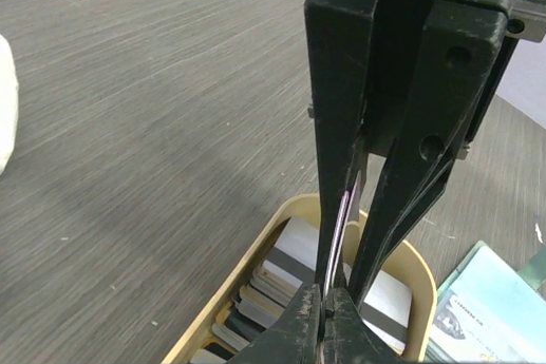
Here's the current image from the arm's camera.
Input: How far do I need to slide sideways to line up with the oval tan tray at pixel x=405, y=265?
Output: 4.9 cm right
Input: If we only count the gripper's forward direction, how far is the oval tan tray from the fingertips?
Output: 8.3 cm
